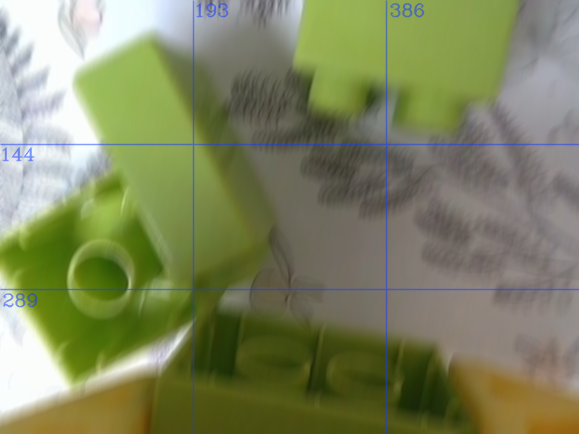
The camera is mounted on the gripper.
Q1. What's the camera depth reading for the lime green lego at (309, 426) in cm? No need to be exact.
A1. The depth of the lime green lego at (309, 426) is 7cm.

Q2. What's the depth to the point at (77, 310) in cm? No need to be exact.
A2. The point at (77, 310) lies at roughly 11cm from the camera.

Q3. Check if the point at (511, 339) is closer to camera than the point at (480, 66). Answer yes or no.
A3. No

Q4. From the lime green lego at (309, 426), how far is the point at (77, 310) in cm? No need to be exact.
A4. The lime green lego at (309, 426) and the point at (77, 310) sit about 6cm from each other.

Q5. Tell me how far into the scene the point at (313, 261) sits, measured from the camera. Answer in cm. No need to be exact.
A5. Relative to the camera, the point at (313, 261) sits at a depth of 11cm.

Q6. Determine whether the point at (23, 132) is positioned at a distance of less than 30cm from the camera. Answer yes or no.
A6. Yes

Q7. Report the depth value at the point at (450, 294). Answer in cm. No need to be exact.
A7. Measured from the camera, the point at (450, 294) is 11cm away.

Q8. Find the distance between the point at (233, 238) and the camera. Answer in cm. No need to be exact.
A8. The camera is separated from the point at (233, 238) by 8cm.

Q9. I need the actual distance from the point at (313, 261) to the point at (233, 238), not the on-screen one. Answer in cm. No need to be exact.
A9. In the real scene, the point at (313, 261) and the point at (233, 238) are separated by 3cm, point to point.

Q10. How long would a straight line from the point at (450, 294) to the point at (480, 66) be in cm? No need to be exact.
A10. The 3D distance between the point at (450, 294) and the point at (480, 66) comes to 5cm.

